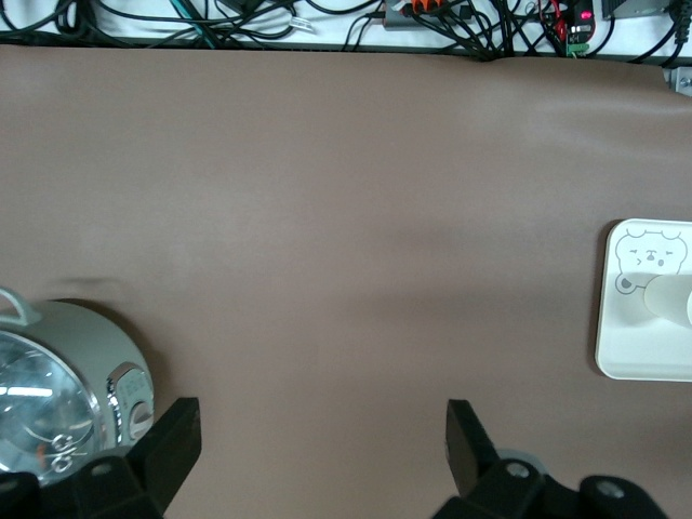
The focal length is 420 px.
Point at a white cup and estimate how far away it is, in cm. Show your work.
Pixel: (666, 292)
Edge pixels: (668, 275), (668, 320)
Size in pixels = 320 − 275 = 45 px
Physical size ≈ 5.9 cm
Distance = focal length × physical size / size in pixels = 420 × 5.9 / 45 = 55.1 cm
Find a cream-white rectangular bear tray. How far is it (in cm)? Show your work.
Pixel: (640, 346)
Edge pixels: (643, 220), (643, 380)
Size in pixels = 380 − 220 = 160 px
Physical size ≈ 22.2 cm
Distance = focal length × physical size / size in pixels = 420 × 22.2 / 160 = 58.3 cm
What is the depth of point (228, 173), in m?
0.54
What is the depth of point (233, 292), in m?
0.55
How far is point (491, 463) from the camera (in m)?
0.11
